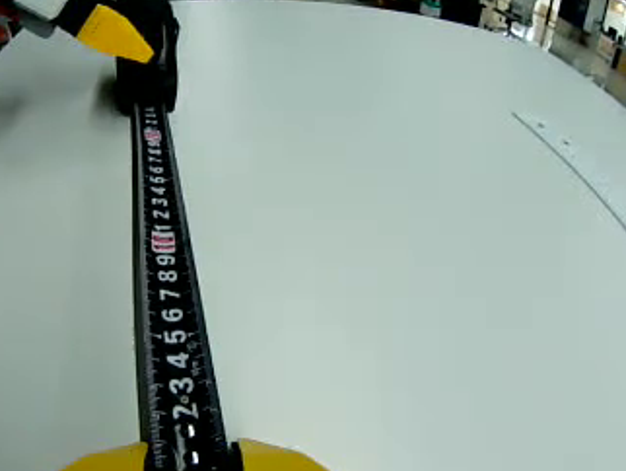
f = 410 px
> Pick the nearer of the spot at pixel (x=45, y=178) and the spot at pixel (x=18, y=464).
The spot at pixel (x=18, y=464)
> Check whether the distance from the camera to the spot at pixel (x=461, y=139) is below 20cm. Reply YES or NO.
NO
> How long would a straight line from the spot at pixel (x=210, y=135) to the spot at pixel (x=461, y=139) be? A rough figure will do.
21cm
> The spot at pixel (x=18, y=464) is how far from the spot at pixel (x=45, y=178)? A rough figure will do.
17cm
